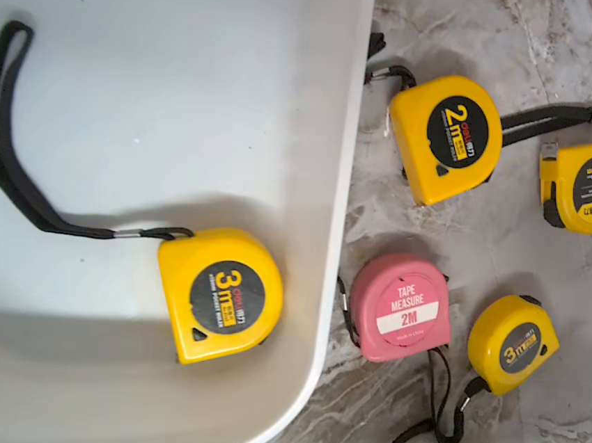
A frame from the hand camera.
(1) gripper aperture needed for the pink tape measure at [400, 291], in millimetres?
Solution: 62 mm.
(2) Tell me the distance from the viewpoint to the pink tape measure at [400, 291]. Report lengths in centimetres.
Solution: 26.9 cm.
